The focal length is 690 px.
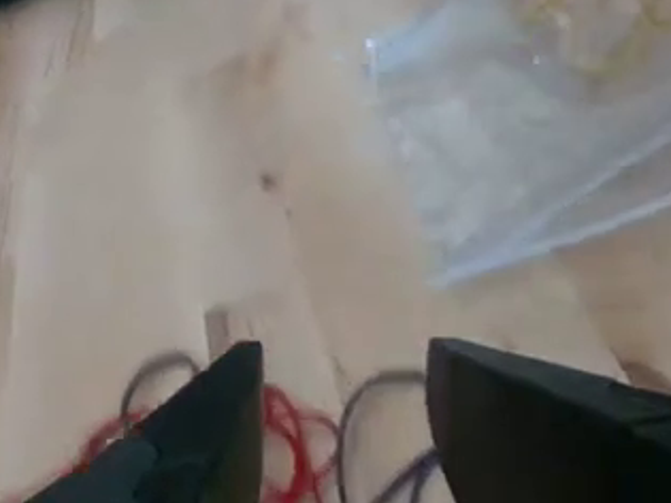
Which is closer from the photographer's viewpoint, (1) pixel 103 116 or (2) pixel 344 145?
(2) pixel 344 145

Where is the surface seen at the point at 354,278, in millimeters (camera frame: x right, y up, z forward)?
(7, -10, 264)

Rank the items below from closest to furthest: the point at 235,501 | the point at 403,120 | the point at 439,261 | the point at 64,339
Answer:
the point at 235,501, the point at 439,261, the point at 64,339, the point at 403,120

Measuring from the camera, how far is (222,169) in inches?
12.56

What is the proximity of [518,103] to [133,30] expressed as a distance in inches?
9.60

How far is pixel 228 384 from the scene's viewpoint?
0.09 meters

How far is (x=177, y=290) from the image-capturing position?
28.2cm

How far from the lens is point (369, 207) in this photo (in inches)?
11.16

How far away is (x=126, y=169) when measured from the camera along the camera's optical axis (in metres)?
0.34

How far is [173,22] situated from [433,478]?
310 mm

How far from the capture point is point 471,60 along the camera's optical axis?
0.32 meters

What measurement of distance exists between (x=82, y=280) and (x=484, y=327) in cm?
17.5

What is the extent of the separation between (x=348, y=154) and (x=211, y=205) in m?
0.07

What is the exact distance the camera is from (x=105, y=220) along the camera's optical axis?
1.045 feet

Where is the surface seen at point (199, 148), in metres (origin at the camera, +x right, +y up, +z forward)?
(-0.067, 0.050, 0.332)

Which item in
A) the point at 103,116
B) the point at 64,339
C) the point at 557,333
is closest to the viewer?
the point at 557,333

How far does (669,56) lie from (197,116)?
0.21 m

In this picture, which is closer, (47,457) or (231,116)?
(47,457)

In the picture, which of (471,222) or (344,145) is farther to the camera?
(344,145)

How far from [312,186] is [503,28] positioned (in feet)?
0.39

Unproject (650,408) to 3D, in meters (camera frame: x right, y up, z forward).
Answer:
(0.029, -0.015, 0.067)

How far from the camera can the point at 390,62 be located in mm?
333

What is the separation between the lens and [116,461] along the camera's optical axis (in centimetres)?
6.7
